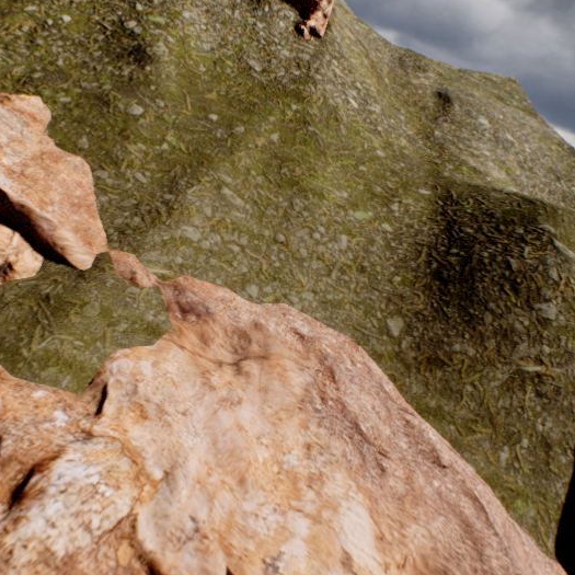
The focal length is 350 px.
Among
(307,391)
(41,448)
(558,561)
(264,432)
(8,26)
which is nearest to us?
(41,448)

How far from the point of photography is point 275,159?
98.6 ft

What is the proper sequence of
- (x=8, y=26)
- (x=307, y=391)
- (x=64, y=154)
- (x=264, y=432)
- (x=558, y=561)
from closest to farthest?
(x=264, y=432)
(x=307, y=391)
(x=558, y=561)
(x=64, y=154)
(x=8, y=26)

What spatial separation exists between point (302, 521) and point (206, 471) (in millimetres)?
4438

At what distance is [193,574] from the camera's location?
12.8 meters

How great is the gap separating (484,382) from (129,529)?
70.0 ft

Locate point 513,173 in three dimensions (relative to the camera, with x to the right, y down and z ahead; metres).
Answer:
(30.32, -15.50, 47.56)

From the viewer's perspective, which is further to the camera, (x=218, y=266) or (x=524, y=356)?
(x=524, y=356)

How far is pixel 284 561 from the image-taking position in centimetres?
1368

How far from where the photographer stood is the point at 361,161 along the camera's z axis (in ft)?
113

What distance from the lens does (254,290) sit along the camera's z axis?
2296 cm

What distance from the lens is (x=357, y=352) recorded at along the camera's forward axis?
22.6 metres

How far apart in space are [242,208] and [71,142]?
13.8 meters

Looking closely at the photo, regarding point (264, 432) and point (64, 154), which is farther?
point (64, 154)

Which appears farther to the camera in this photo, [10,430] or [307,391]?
[307,391]

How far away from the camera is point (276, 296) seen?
76.6 feet

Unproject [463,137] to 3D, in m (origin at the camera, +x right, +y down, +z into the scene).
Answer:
(23.82, -20.48, 47.34)

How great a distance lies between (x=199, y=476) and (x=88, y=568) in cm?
443

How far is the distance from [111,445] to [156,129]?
24.1 metres

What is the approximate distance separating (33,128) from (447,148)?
141ft

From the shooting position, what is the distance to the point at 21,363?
16258mm

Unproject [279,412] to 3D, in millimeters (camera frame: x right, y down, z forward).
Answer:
(-427, 6212, 17970)

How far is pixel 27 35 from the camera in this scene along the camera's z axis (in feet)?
98.1
